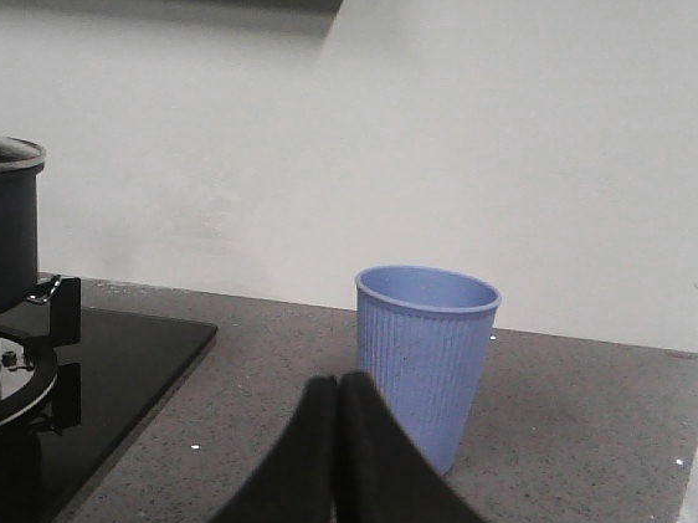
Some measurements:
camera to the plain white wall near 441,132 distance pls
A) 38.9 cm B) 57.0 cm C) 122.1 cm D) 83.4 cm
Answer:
B
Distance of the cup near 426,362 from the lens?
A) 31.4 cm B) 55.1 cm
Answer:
A
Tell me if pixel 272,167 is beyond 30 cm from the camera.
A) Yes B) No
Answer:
A
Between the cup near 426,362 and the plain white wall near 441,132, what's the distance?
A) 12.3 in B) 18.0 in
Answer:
A
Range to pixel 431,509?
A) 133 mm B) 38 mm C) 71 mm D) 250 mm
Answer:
C
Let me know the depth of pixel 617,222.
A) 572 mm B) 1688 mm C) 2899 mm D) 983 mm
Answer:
A
